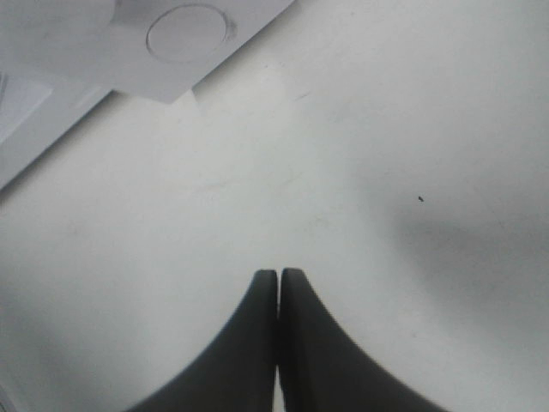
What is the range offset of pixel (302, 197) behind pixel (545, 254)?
Around 2.0 inches, I think.
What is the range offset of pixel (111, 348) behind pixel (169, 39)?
Around 2.9 inches, I think.
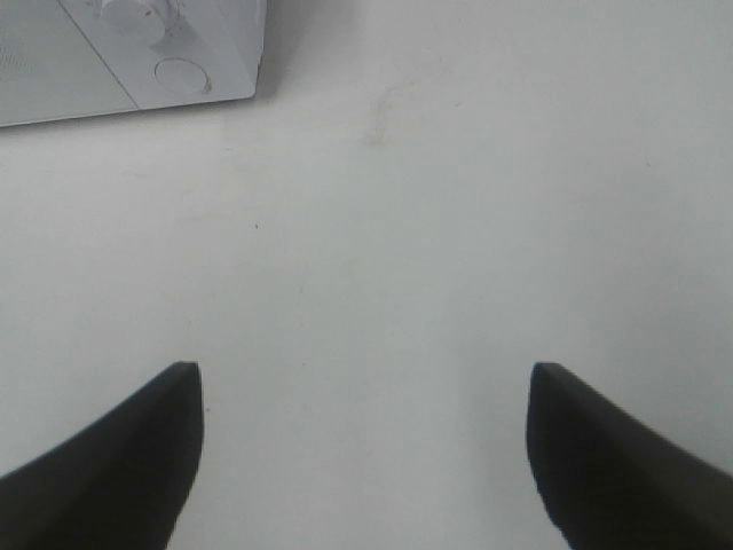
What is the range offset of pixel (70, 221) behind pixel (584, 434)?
Around 12.8 inches, I think.
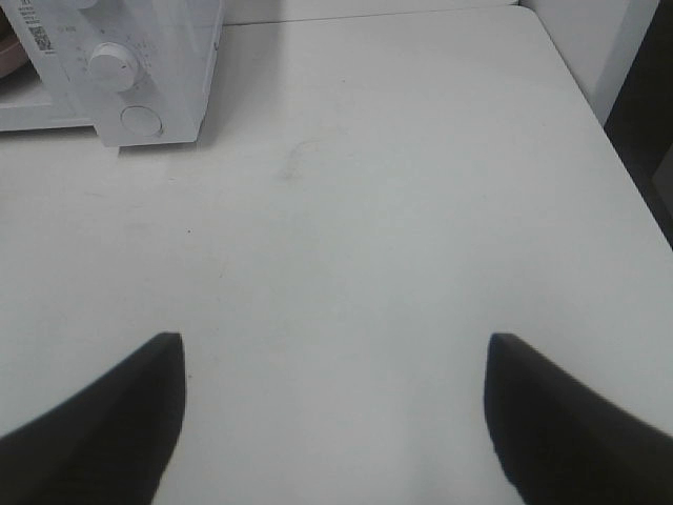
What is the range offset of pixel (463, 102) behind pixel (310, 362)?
Around 7.5 inches, I think.
